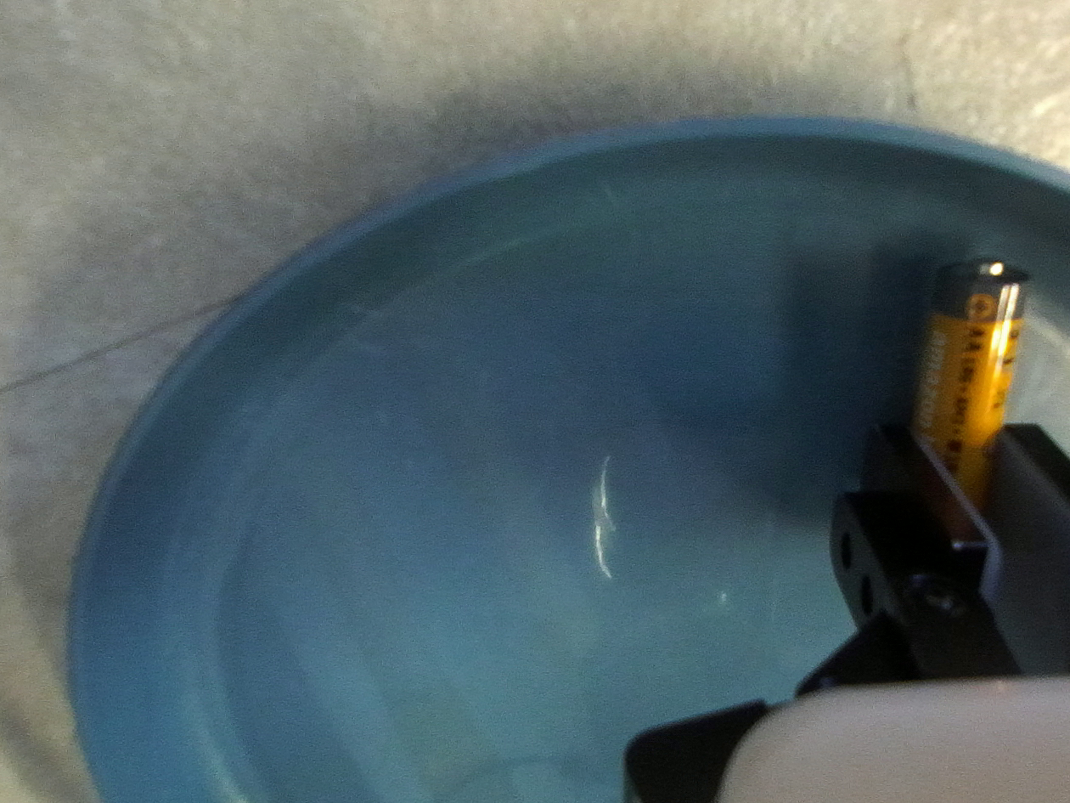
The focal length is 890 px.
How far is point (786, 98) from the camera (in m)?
0.142
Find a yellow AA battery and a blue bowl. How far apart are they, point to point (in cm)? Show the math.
Yellow AA battery: pixel (970, 358), depth ≈ 13.9 cm
Blue bowl: pixel (177, 511), depth ≈ 17.0 cm
Gap across the image ≈ 14.1 cm
Depth gap = 17.0 - 13.9 = 3.1 cm
Distance = √(gap across the image² + depth gap²) = √(14.1² + 3.1²) = 14.4 cm
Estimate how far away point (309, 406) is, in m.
0.167
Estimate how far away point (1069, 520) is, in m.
0.123
